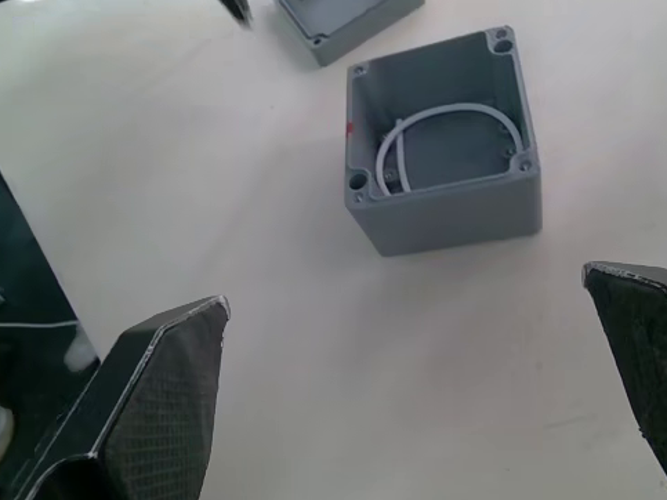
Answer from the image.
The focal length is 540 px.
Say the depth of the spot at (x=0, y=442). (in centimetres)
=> 120.8
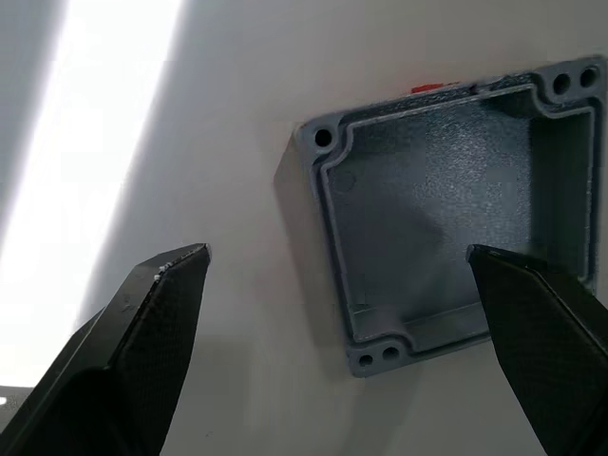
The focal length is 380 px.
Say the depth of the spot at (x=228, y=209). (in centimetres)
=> 10.5
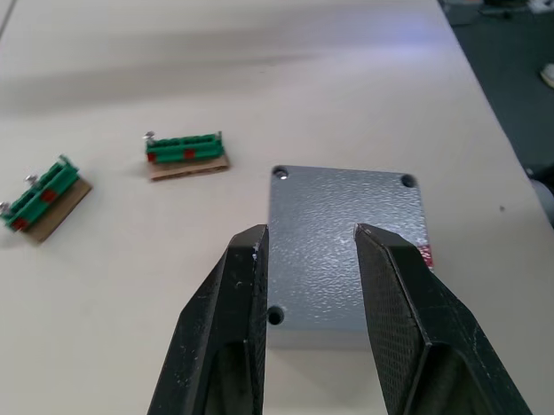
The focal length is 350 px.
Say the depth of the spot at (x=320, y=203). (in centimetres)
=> 16.0
